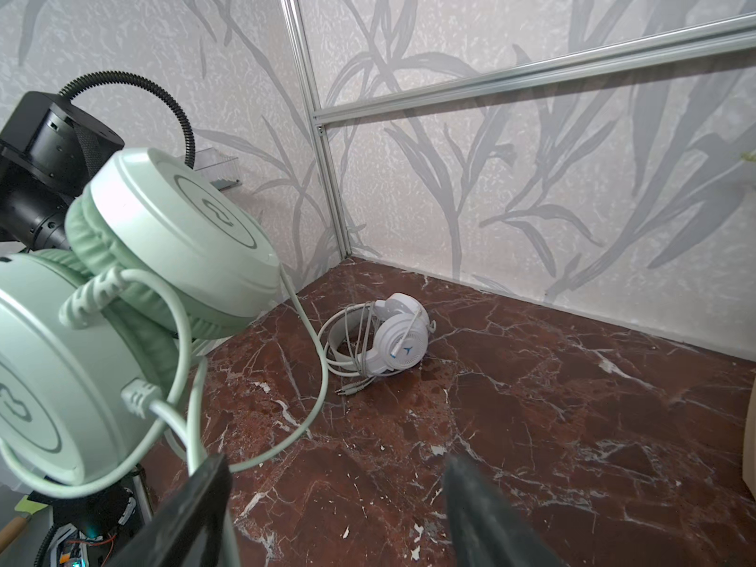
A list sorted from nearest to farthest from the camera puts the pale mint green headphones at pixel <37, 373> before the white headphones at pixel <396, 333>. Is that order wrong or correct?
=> correct
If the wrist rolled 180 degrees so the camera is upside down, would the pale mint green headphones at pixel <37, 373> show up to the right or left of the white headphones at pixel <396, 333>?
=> right
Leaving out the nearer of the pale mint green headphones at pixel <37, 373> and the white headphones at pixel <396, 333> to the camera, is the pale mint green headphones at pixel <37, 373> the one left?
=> no
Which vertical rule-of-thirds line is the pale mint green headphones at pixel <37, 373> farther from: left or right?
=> right
